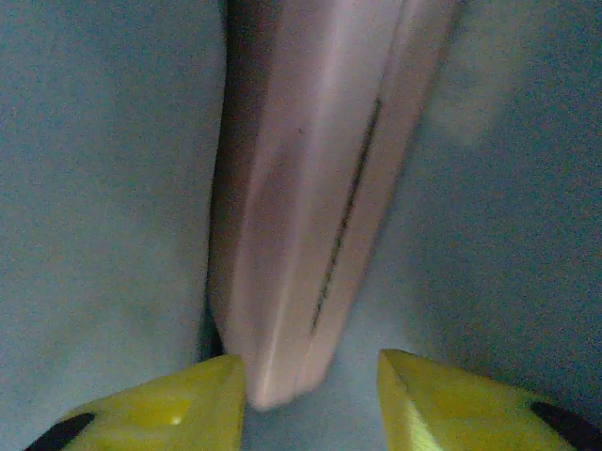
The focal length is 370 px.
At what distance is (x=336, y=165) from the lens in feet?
0.288

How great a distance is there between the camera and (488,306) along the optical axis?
79 millimetres

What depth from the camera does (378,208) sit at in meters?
0.102

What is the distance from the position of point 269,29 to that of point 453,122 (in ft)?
0.164

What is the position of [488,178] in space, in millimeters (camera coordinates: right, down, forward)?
(39, -10, 77)

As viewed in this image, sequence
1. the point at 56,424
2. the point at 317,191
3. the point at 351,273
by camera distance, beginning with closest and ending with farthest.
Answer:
the point at 56,424 < the point at 317,191 < the point at 351,273

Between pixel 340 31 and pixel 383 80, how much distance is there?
15mm

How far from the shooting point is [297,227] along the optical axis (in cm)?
9.4

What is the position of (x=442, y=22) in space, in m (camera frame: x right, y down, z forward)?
(0.030, -0.045, 0.079)

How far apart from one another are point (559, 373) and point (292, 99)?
0.256 ft

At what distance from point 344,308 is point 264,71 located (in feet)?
0.248

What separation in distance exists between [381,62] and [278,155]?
0.033 meters

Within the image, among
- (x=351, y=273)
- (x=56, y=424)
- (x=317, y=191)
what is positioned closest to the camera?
(x=56, y=424)

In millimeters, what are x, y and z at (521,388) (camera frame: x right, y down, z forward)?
(42, 31, 70)

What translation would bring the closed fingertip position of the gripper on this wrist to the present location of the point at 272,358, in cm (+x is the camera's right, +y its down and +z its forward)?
(-1.2, 0.6, 2.5)

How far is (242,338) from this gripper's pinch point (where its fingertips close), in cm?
4.6

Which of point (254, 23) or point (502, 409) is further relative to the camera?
point (254, 23)

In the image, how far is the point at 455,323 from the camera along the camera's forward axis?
8.7 centimetres

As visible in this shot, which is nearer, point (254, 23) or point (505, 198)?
point (505, 198)

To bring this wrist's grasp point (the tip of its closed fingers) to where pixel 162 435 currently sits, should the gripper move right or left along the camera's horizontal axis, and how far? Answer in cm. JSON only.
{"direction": "left", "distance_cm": 2.4}

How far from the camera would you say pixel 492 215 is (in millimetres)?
77

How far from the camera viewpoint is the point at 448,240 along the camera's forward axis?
0.286 feet

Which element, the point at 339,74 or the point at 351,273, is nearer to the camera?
the point at 339,74

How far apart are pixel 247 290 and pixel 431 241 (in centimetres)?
6.2

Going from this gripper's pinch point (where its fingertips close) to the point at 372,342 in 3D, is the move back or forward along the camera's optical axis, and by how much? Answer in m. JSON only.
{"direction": "forward", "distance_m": 0.021}

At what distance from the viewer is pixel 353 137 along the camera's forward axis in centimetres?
8.5

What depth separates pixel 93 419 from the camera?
6.2 cm
